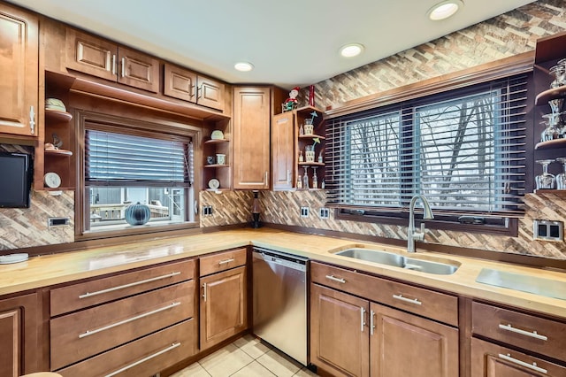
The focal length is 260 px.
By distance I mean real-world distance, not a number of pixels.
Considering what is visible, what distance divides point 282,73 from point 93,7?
146 cm

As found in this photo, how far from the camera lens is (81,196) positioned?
206 centimetres

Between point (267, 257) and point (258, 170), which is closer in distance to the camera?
point (267, 257)

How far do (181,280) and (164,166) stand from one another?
1.23m

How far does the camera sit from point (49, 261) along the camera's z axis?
1.69m

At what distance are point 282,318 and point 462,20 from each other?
250cm

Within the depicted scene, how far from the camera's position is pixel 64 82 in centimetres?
185

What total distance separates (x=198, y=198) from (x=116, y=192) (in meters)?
0.74

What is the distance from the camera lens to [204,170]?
283 cm

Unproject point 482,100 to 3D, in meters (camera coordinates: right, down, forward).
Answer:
(1.36, -0.60, 1.79)

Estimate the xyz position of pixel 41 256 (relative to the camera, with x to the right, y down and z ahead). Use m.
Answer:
(-1.68, 0.47, 1.82)

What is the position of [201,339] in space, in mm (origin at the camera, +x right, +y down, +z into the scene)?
(-637, 1173, 2035)

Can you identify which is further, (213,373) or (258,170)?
(258,170)

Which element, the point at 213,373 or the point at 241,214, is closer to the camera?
the point at 213,373

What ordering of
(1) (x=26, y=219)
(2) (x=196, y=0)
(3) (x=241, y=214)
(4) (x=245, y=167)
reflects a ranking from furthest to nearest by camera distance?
(3) (x=241, y=214) → (4) (x=245, y=167) → (1) (x=26, y=219) → (2) (x=196, y=0)

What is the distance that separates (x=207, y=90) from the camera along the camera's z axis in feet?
8.16

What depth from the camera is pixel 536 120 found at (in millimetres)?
1562

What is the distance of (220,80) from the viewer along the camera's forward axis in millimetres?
2590

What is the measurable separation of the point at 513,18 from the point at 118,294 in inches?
119

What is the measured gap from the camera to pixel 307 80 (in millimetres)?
2670

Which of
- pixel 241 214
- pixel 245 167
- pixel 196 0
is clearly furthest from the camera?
pixel 241 214

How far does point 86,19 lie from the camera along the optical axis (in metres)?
1.69

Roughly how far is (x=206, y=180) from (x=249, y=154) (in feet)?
1.88
